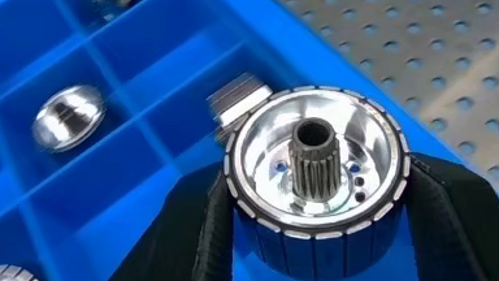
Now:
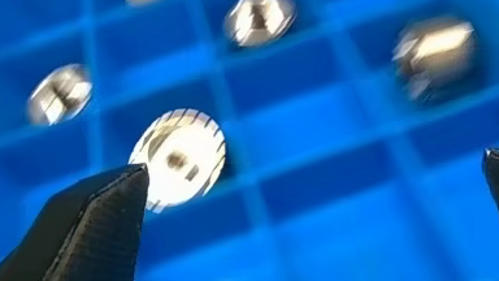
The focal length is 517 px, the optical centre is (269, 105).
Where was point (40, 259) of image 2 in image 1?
on the gripper
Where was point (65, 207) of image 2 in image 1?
on the gripper
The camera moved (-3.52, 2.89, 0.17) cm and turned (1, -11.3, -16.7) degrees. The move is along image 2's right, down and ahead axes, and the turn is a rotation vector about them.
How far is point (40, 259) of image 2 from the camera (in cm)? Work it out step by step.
Same point in image 1: it moves with the camera, so can't triangulate
Depth ≈ 6.6 cm
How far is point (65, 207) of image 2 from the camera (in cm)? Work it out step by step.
Same point in image 1: it moves with the camera, so can't triangulate
Depth ≈ 7.6 cm
